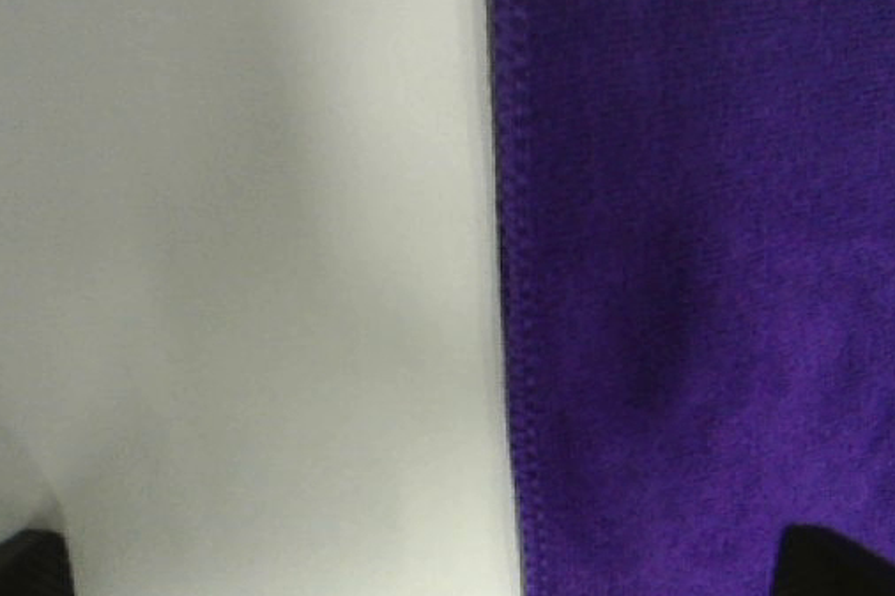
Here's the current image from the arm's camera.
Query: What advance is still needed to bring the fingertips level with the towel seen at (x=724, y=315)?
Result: 4.1 cm
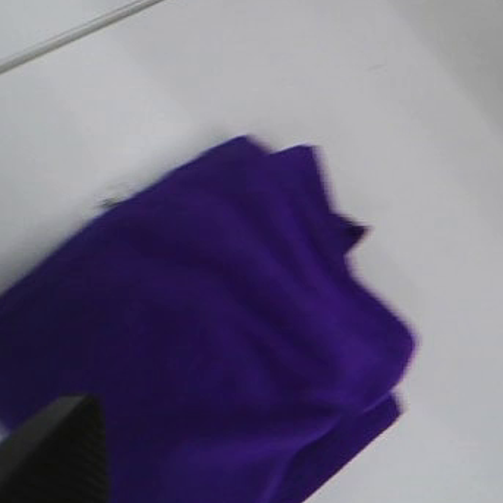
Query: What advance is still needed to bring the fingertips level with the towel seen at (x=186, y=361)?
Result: 16.4 cm
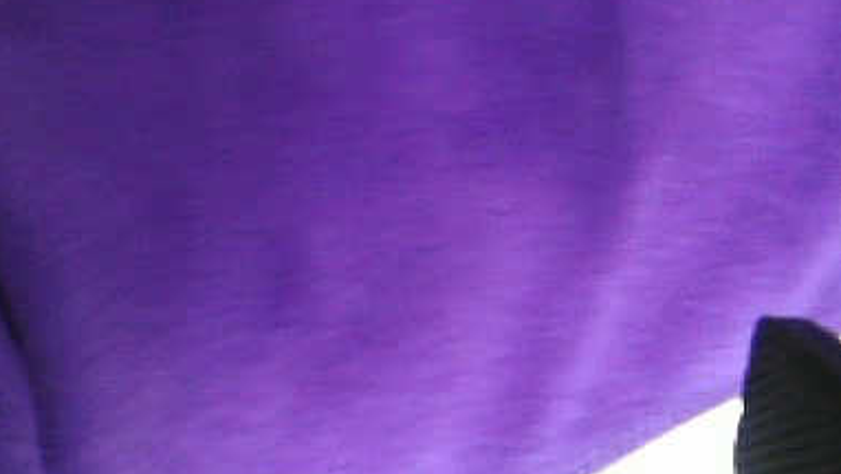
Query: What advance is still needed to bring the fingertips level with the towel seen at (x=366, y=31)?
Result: 1.5 cm
